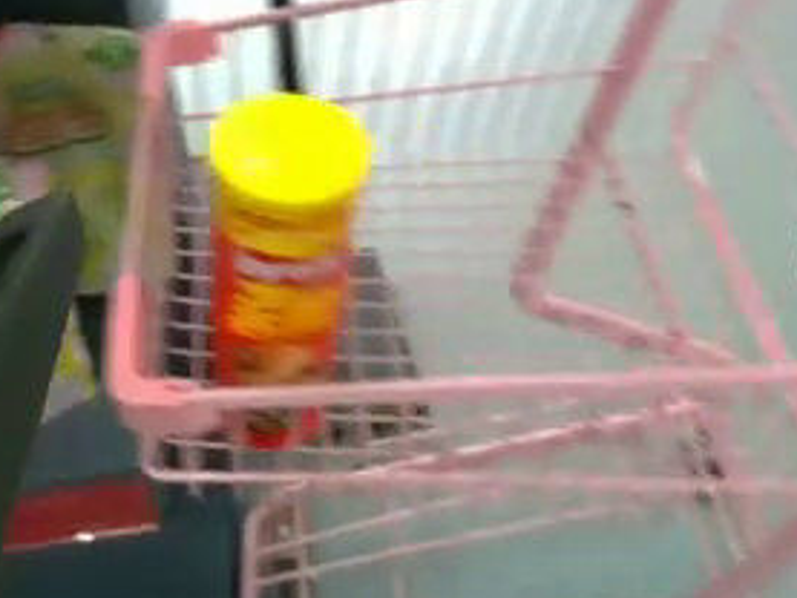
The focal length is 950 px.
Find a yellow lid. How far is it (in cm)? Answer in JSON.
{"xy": [292, 145], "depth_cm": 41.8}
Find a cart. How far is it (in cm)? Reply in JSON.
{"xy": [637, 533], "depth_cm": 115.6}
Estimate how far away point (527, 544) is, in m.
1.14
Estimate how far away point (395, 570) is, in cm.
110.9
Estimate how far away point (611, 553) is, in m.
1.15
